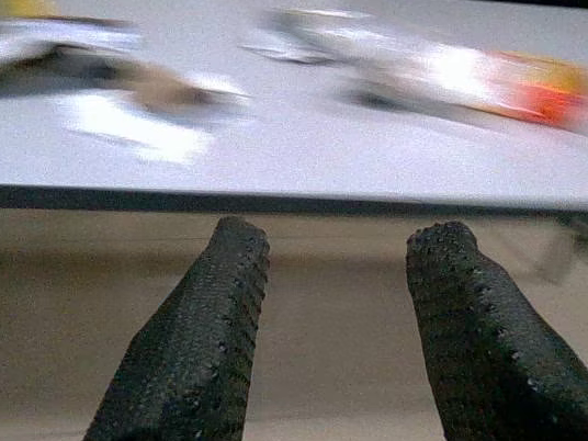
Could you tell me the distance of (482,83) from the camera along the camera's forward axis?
36.3cm

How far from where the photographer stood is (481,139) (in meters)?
0.334

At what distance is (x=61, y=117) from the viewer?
318mm

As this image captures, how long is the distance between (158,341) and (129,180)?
215mm

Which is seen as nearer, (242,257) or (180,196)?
(242,257)

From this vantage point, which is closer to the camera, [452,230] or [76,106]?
[452,230]

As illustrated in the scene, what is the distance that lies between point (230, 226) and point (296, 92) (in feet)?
1.028

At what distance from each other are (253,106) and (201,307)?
1.010 feet

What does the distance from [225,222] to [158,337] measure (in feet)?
0.126

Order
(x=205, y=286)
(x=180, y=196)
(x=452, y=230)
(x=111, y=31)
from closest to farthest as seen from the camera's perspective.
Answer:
(x=205, y=286) < (x=452, y=230) < (x=180, y=196) < (x=111, y=31)

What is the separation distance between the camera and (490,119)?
1.197 ft

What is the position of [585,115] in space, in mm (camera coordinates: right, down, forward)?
(259, -93, 381)

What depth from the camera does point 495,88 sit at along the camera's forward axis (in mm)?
364

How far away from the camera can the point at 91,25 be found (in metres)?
0.438

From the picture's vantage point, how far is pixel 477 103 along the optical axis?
1.171 feet

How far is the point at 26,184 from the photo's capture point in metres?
0.252

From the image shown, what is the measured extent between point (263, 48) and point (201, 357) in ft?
1.526

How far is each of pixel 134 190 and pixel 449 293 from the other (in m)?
0.214

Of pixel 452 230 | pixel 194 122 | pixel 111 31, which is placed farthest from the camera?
pixel 111 31

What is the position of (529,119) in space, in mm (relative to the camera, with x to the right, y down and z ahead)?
(200, -86, 367)

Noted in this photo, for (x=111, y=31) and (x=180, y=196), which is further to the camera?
(x=111, y=31)

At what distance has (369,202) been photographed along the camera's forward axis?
0.269 m

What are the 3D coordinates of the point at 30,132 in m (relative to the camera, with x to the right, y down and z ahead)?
(-0.177, -0.060, 0.301)
